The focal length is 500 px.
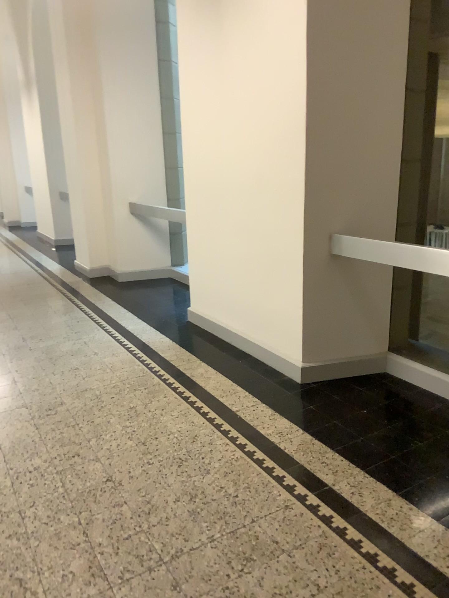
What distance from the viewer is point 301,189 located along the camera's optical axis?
290cm

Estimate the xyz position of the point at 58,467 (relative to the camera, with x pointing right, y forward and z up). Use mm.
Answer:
(-809, 2404, -824)

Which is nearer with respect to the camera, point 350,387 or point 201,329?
point 350,387

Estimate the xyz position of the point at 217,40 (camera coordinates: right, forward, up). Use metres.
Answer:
(-0.05, 3.43, 1.78)

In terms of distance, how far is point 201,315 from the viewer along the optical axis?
430cm

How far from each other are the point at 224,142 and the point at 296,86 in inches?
34.1

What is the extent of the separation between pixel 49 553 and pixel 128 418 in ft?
3.31

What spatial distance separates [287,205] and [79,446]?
1.82 metres

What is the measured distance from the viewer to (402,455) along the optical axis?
238 cm

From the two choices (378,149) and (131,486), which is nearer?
(131,486)

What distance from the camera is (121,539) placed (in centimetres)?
193

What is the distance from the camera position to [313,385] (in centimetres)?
318

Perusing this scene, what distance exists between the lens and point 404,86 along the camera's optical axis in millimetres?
2934

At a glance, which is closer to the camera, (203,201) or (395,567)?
(395,567)

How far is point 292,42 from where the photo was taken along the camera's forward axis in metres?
2.77

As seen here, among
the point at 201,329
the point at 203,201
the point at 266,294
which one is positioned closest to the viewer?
the point at 266,294

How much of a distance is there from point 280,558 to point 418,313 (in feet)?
6.70

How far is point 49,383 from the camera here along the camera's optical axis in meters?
3.33

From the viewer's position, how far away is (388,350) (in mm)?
3359

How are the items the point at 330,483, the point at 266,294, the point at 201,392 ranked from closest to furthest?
the point at 330,483 → the point at 201,392 → the point at 266,294

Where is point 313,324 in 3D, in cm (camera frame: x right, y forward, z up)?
(56, 315, -17)

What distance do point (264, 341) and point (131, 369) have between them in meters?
0.96

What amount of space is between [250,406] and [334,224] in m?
1.21
